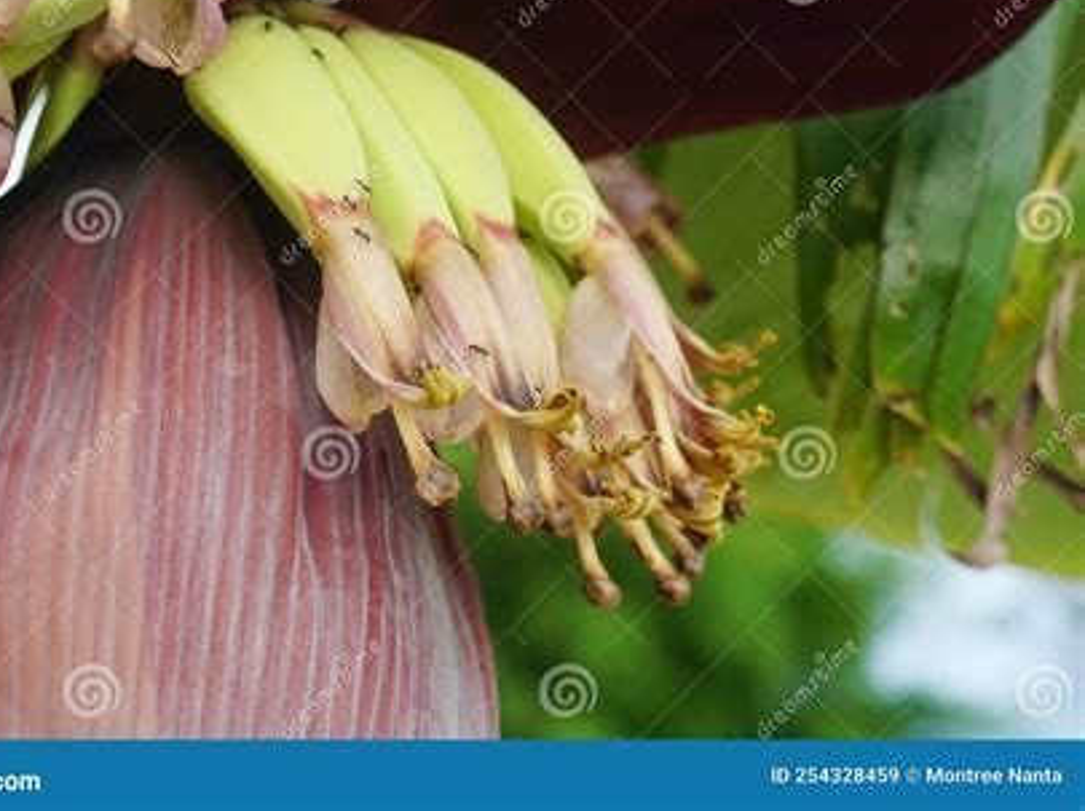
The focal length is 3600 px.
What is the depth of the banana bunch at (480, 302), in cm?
58.0
